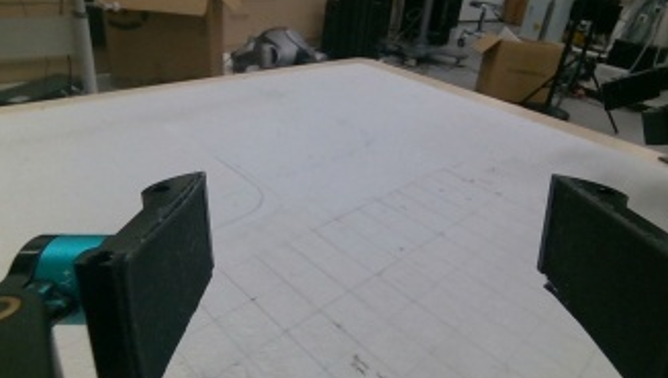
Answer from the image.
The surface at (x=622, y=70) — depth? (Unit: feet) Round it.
About 9 ft.

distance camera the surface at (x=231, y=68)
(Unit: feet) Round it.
About 8 ft.

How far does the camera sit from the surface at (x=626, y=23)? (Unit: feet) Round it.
About 10 ft.

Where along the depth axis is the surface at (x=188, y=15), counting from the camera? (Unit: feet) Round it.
About 7 ft.

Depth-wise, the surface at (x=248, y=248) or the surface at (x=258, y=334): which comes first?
The surface at (x=258, y=334).

